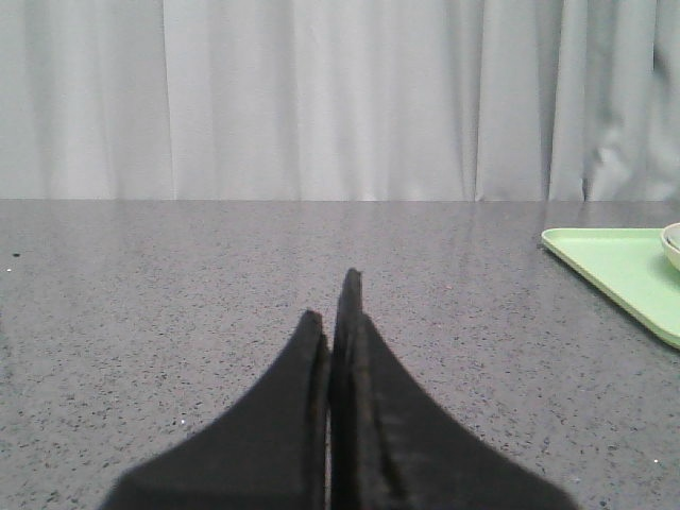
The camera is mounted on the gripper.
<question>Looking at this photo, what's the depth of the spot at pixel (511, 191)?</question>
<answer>77.2 centimeters</answer>
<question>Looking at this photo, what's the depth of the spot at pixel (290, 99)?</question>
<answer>72.5 centimeters</answer>
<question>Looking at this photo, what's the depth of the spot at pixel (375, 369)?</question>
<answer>9.1 centimeters</answer>
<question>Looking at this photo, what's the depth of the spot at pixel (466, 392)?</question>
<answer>30.0 centimeters</answer>
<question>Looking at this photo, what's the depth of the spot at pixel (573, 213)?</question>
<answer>70.9 centimeters</answer>
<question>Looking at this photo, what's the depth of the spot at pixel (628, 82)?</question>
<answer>73.3 centimeters</answer>
